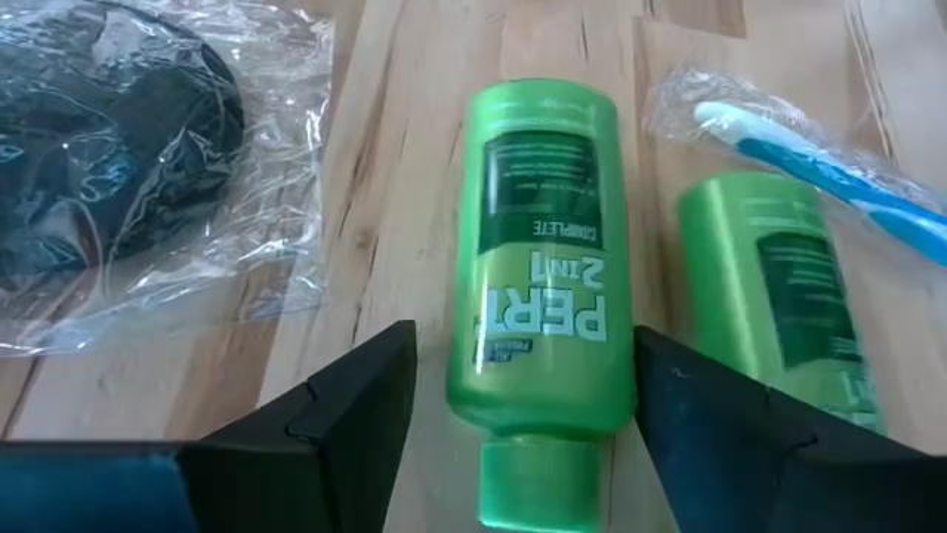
Suppose the camera faces due south. Is the wrapped blue toothbrush at (801, 148) on the west or east side of the Pert bottle at (540, 282)?
west

If the wrist camera were aimed at the wrapped blue toothbrush at (801, 148), which way should it pan to aim at the Pert bottle at (540, 282), left or right?
left

